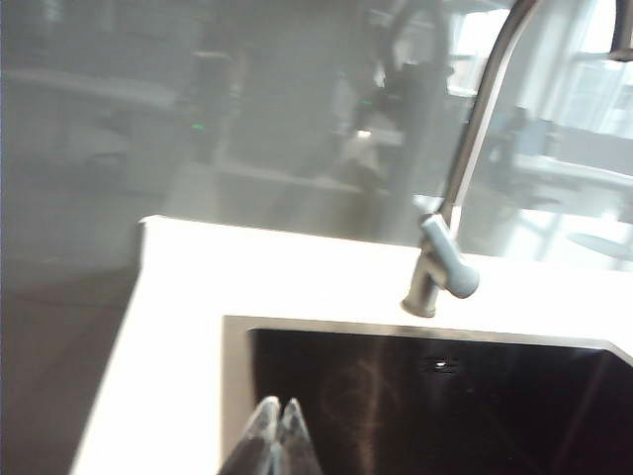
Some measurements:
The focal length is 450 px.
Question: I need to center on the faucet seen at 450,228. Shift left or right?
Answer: Right.

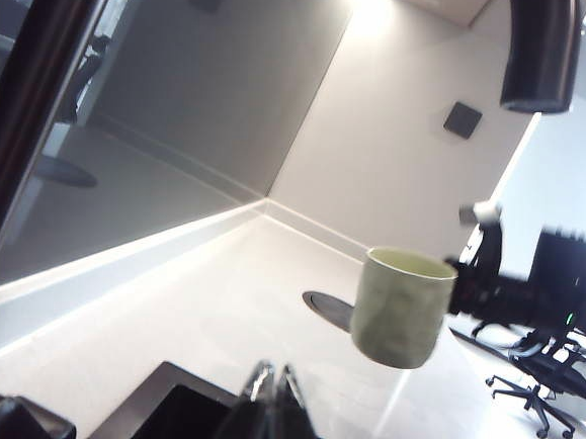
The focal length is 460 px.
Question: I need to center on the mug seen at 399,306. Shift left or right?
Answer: Right.

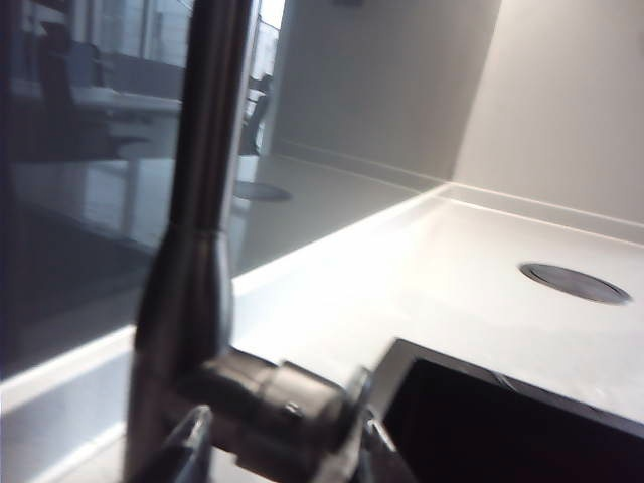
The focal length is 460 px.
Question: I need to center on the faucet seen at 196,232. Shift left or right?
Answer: Left.

